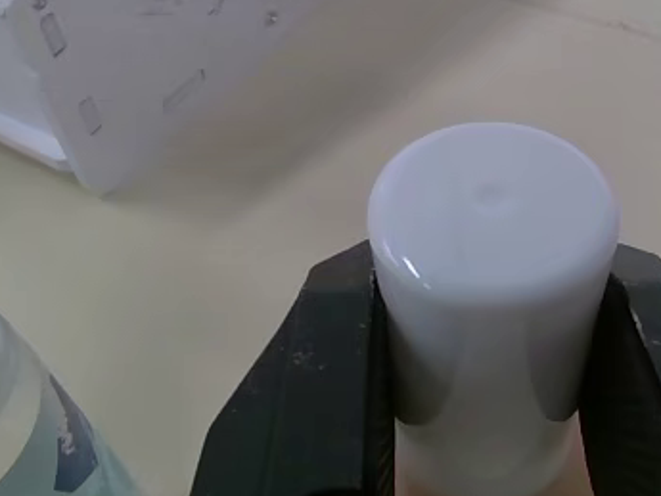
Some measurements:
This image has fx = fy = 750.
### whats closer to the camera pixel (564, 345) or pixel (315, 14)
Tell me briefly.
Pixel (564, 345) is nearer the lens.

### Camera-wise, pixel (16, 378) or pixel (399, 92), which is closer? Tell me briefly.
Pixel (16, 378).

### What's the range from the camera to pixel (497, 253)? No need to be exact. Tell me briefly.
Roughly 7 centimeters.

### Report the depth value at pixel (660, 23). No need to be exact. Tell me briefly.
I'd say 27 centimeters.

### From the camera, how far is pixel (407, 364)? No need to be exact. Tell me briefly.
8 centimeters.

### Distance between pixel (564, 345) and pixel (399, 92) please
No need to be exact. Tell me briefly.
I'd say 20 centimeters.

